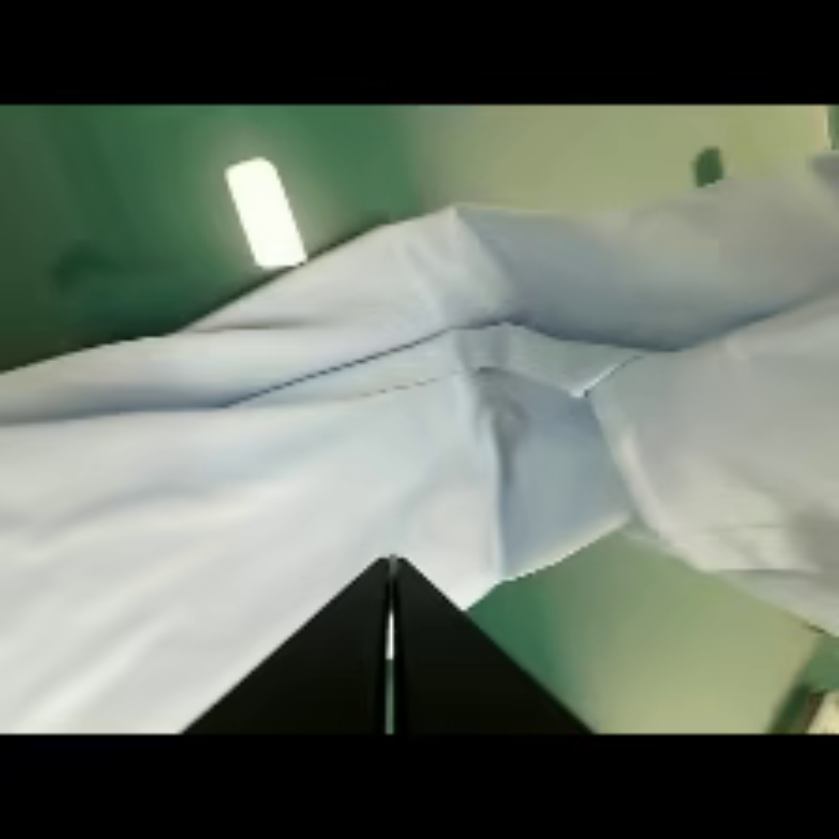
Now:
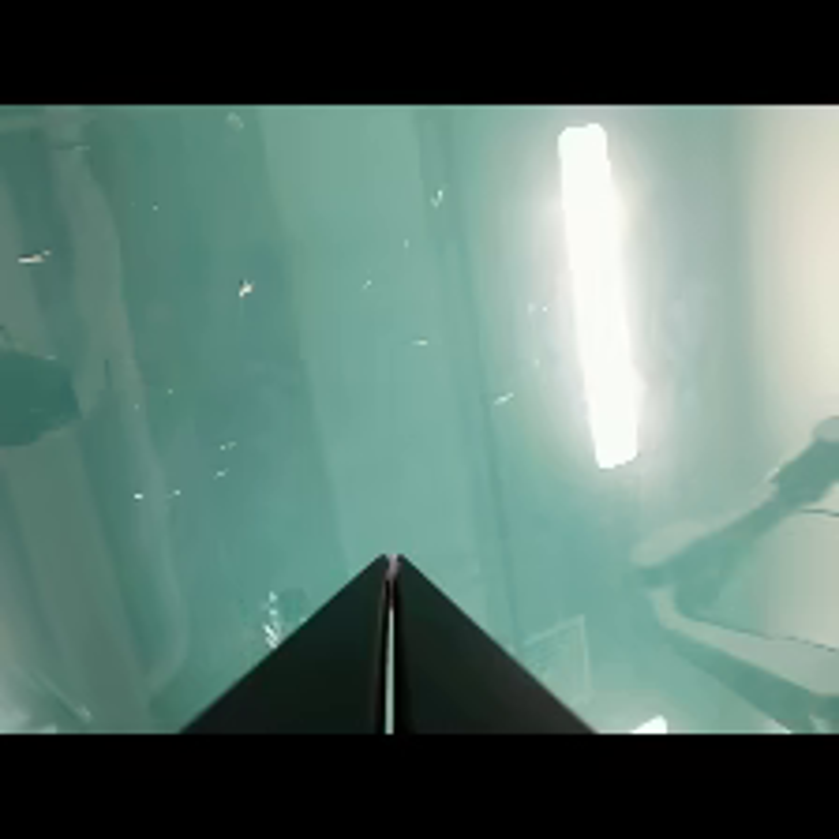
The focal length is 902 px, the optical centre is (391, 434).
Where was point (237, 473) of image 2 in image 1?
out of view
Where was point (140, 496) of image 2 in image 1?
out of view
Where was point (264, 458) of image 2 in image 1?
out of view
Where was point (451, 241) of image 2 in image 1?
out of view
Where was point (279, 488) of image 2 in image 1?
out of view
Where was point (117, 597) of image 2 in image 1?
out of view
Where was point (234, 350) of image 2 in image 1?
out of view
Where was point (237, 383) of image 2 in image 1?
out of view
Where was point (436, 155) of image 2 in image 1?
out of view
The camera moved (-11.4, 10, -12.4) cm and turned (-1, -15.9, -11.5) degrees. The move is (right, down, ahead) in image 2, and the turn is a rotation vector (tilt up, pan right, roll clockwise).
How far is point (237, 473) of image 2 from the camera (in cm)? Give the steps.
In image 1: out of view, so can't triangulate
Depth by eye: about 36.8 cm
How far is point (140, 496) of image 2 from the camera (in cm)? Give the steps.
In image 1: out of view, so can't triangulate
Depth by eye: about 35.1 cm
